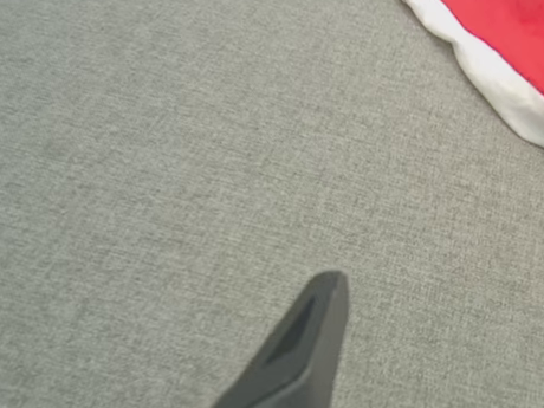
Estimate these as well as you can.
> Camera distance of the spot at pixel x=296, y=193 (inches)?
7.7 inches
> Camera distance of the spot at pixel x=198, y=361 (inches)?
6.3 inches
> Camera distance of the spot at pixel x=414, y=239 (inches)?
7.2 inches
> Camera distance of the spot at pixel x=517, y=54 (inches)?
9.1 inches
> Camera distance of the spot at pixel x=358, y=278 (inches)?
6.8 inches
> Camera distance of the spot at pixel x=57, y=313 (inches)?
6.8 inches
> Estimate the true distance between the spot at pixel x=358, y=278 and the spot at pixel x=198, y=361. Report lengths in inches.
2.0 inches
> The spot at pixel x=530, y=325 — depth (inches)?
6.2 inches
